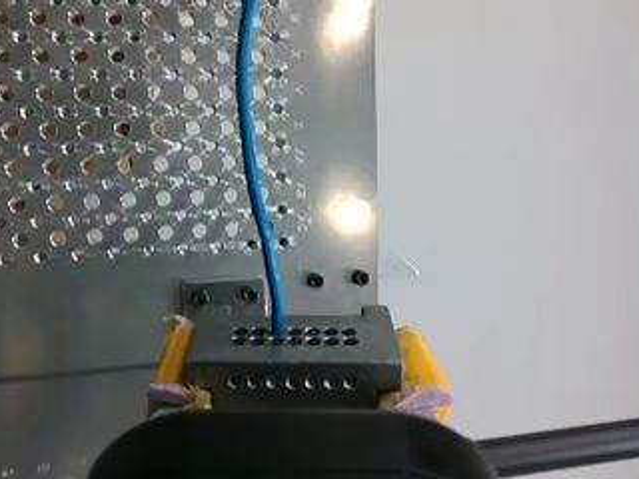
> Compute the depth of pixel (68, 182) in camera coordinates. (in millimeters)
roughly 336 millimeters
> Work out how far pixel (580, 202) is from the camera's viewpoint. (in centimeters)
roughly 63 centimeters
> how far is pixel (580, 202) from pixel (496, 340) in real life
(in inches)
roughly 10 inches
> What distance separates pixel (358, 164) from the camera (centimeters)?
roughly 37 centimeters
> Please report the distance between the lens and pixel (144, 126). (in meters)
roughly 0.34 meters
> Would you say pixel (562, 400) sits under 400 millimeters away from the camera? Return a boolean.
false
